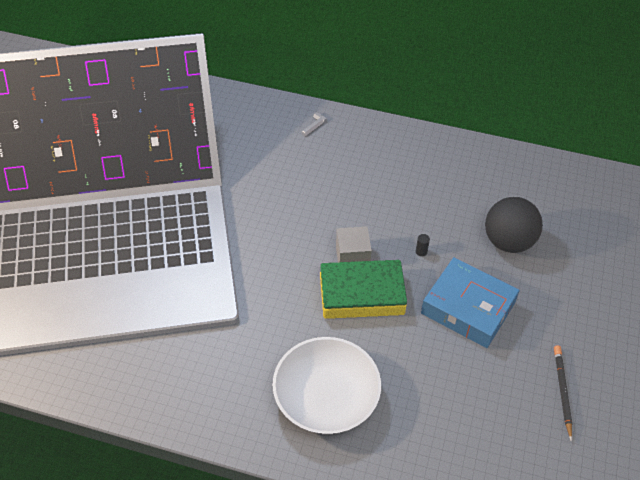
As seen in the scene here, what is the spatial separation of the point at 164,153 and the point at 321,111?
0.241 metres

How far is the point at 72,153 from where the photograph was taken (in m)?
1.037

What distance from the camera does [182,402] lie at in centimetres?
90.4

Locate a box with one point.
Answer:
(470, 302)

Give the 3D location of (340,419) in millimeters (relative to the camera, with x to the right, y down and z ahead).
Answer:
(21, 186, 888)

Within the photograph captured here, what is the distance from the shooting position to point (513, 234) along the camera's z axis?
3.235ft

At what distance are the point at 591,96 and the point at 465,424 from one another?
1519 mm

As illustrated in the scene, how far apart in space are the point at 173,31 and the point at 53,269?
147.3cm

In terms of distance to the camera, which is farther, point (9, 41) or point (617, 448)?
point (9, 41)

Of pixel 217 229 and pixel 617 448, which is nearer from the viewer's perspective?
pixel 617 448

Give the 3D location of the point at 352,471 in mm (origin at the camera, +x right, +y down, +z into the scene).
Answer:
(33, 232, 860)

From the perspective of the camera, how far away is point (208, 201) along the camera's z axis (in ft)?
3.480

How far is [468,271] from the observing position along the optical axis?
0.980 metres

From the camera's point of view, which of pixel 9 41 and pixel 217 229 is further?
pixel 9 41

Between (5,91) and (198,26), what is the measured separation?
4.624ft

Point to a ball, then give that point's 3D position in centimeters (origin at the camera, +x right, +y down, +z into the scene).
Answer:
(513,224), at (22.2, -1.8, 98.4)

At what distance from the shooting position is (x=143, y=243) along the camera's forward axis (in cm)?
101.8

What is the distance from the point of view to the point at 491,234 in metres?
1.004

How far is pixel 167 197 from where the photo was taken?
3.486ft
